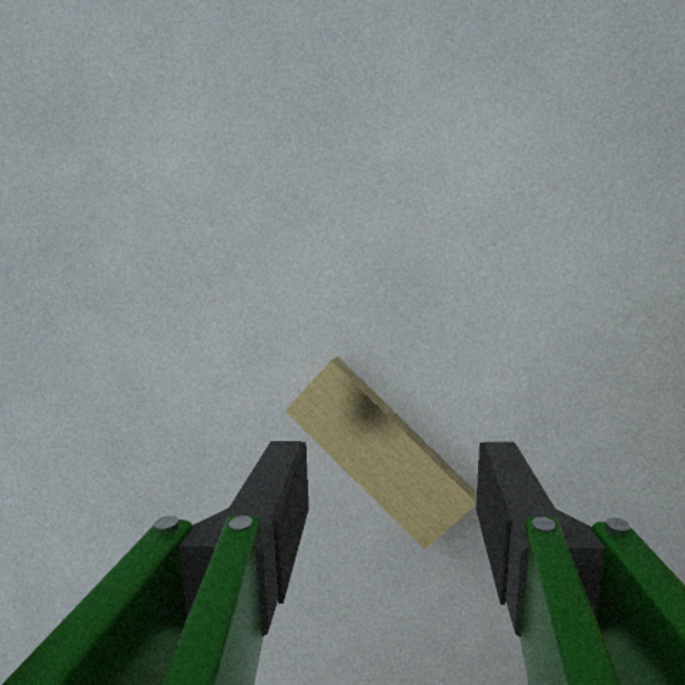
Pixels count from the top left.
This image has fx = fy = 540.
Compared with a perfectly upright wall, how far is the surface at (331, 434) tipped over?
90°
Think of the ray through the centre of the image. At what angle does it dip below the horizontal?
69°
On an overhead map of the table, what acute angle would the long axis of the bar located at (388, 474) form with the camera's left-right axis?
42°
